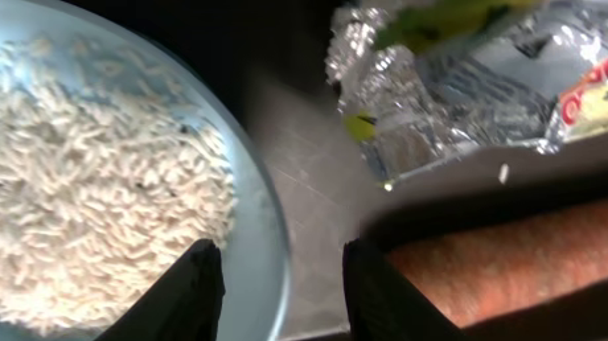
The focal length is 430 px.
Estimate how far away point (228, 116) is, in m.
0.117
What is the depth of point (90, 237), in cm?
11.9
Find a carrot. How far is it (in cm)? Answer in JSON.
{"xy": [488, 271], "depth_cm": 12.7}
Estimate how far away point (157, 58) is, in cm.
11.1
